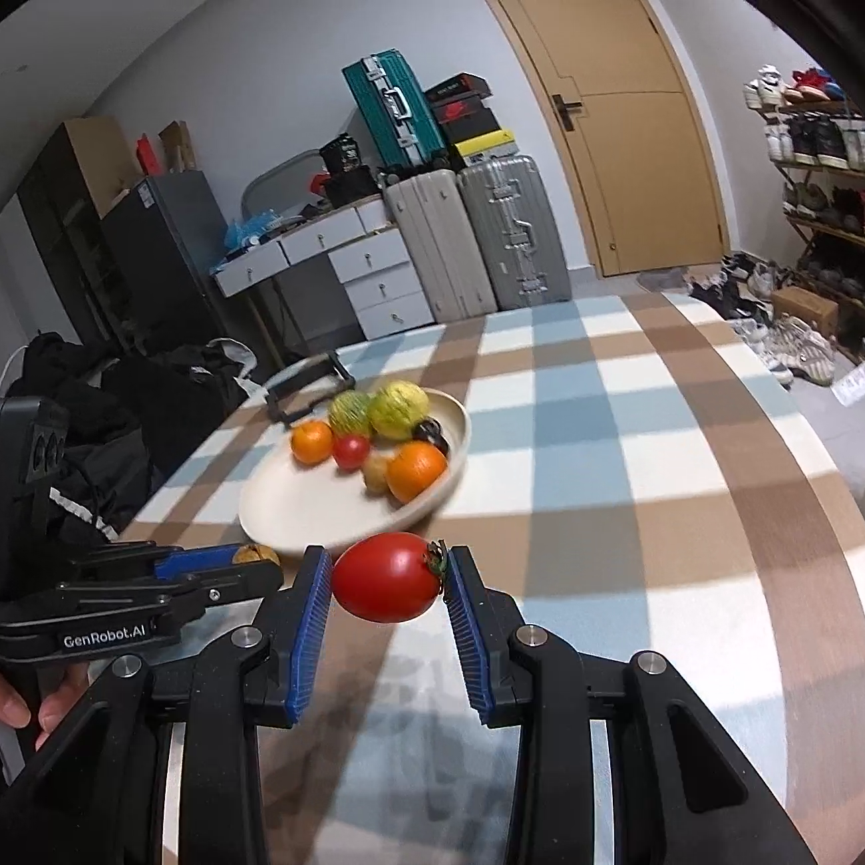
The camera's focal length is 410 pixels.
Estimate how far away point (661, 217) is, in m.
1.545
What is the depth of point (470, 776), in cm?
12.7
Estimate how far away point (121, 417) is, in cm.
70.8
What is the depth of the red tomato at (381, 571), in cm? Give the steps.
Physical size ≈ 2.7 cm
Edges: (370, 538), (398, 621)
Apparent size = √((398 - 370)² + (621 - 538)²) = 88 px
Depth = focal length × physical size / apparent size = 410 × 2.7 / 88 = 12.6 cm
